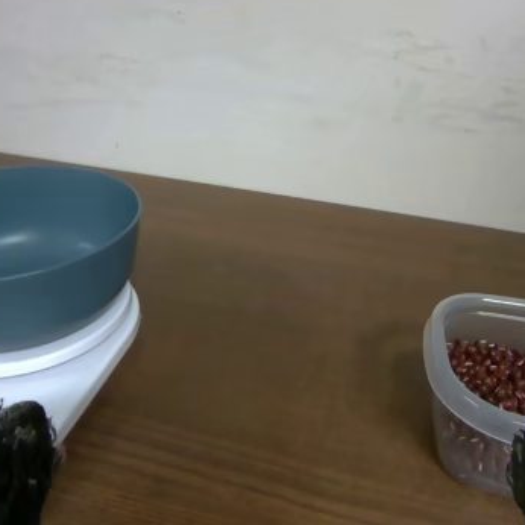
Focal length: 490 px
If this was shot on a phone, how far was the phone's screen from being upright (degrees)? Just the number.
31
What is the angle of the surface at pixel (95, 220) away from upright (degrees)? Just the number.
16
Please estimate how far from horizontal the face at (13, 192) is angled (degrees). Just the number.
71
